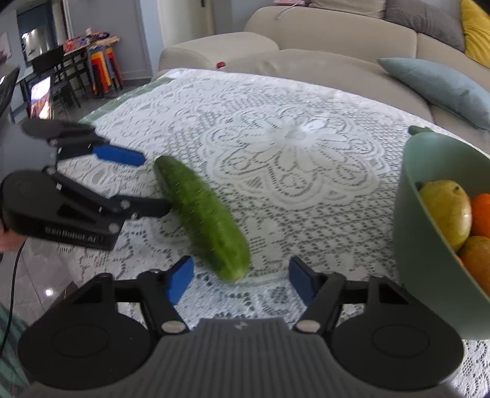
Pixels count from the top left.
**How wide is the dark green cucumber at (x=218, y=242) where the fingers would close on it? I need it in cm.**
It measures about 3.3 cm.

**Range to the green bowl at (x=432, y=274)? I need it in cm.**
Approximately 9.0 cm.

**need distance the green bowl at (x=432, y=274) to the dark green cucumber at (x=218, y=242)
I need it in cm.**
My estimate is 13.1 cm.

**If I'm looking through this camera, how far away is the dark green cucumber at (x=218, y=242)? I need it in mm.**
I'd say 140 mm.

